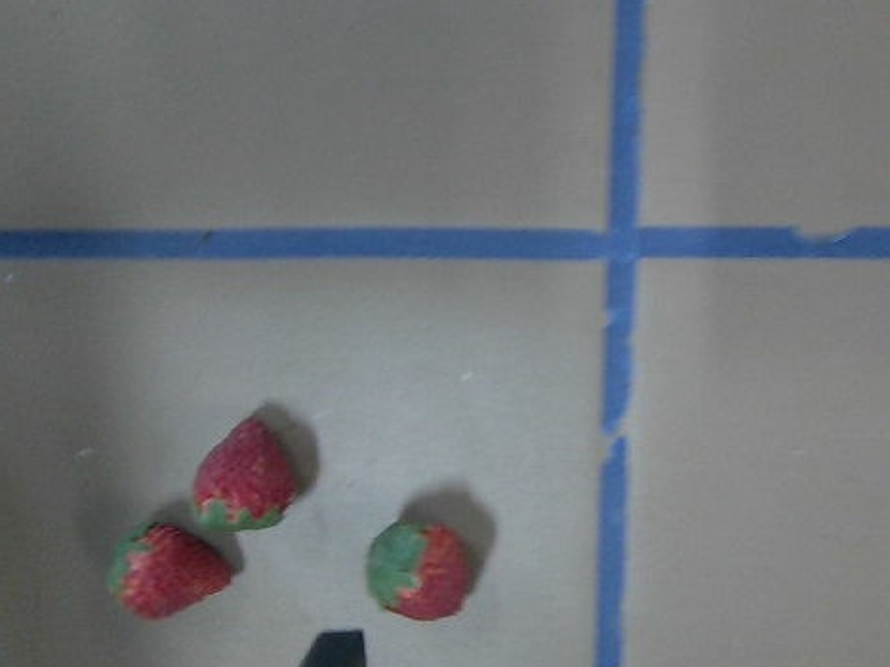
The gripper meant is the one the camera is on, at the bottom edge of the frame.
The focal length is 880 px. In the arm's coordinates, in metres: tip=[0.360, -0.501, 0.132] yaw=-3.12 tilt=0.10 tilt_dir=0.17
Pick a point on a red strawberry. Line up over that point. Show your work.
Red strawberry: at (164, 570)
Going straight down, the gripper lands at: (644, 454)
Offset right in the image ~ -0.157 m
Offset up in the image ~ -0.034 m
Image right, in the arm's axes = (cos(yaw), sin(yaw)) = (cos(-3.12), sin(-3.12)) = (-1.000, -0.022)
Image up, in the arm's axes = (-sin(yaw), cos(yaw)) = (0.022, -1.000)
Move = offset right * image right + offset up * image up = -0.157 * (-1.000, -0.022) + (-0.034) * (0.022, -1.000) = (0.156, 0.037) m
New position = tip + move = (0.360, -0.501) + (0.156, 0.037) = (0.516, -0.464) m
Distance to move = sqrt(0.156**2 + 0.037**2) = 0.160 m
Lined up to begin with (within 0.02 m)? 0.160 >= 0.02, so no
